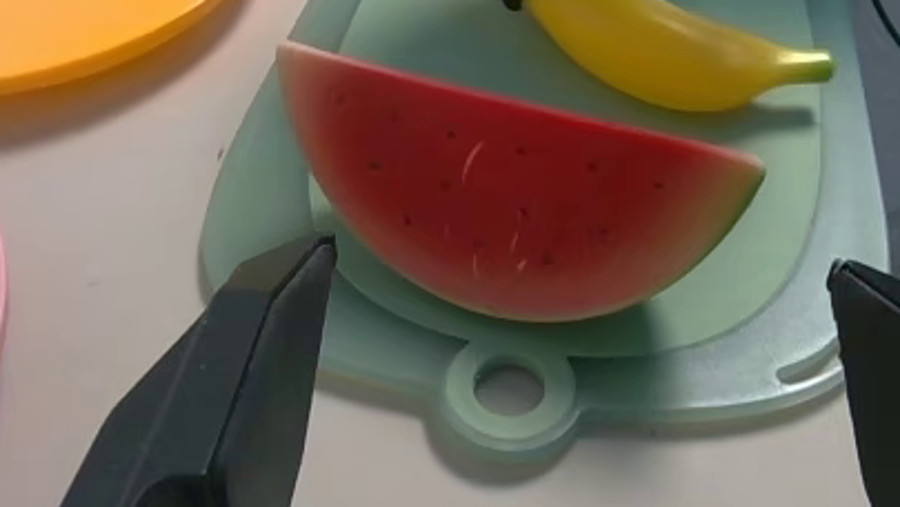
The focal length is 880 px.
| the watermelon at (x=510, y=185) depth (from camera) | 212 millimetres. |
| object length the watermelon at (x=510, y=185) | 108 millimetres. |
